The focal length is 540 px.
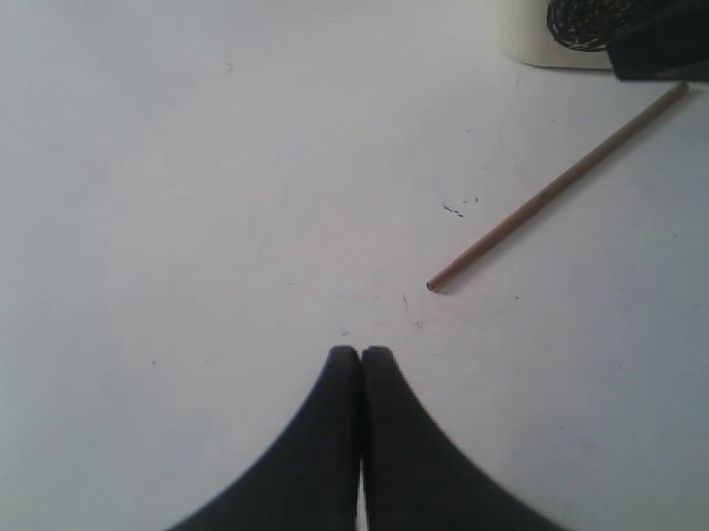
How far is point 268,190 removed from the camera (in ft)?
1.222

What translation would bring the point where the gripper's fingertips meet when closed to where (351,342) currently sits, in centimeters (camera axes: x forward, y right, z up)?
(10.6, -0.2, -1.0)

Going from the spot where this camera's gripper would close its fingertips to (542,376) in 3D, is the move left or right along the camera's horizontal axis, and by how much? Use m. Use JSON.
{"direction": "right", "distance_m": 0.084}

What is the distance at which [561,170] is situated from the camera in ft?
1.155

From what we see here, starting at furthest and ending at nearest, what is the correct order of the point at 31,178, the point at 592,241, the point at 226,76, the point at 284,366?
1. the point at 226,76
2. the point at 31,178
3. the point at 592,241
4. the point at 284,366

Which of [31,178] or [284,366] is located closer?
[284,366]

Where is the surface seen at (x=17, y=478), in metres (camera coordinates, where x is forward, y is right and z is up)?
(0.248, -0.152, -0.107)

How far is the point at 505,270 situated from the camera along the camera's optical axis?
0.297m

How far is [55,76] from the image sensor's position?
20.92 inches

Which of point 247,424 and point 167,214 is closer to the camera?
point 247,424

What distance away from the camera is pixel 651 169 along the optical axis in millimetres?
345

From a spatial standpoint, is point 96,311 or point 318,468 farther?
point 96,311

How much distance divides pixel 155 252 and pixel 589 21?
13.63 inches

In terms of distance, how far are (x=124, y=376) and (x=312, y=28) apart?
383 millimetres

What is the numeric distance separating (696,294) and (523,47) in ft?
0.810

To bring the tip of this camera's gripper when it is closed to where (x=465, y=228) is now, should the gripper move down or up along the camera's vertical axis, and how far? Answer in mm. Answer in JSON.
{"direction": "up", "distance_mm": 39}

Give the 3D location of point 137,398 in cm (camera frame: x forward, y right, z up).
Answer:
(26.2, -10.2, -7.5)

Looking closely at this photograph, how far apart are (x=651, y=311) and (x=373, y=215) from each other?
0.161 meters

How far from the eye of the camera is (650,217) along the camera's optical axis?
12.43 inches

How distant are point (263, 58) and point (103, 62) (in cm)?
16.6

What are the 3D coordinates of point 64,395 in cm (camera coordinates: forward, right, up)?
(27.1, -14.1, -7.6)

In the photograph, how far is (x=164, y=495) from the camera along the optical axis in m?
0.233

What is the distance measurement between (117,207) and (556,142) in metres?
0.304

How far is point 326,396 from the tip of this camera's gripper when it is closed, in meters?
0.028

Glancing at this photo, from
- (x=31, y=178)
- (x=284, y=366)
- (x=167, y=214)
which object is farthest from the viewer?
(x=31, y=178)

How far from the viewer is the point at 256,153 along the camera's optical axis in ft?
1.331

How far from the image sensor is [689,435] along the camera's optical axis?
8.83 inches
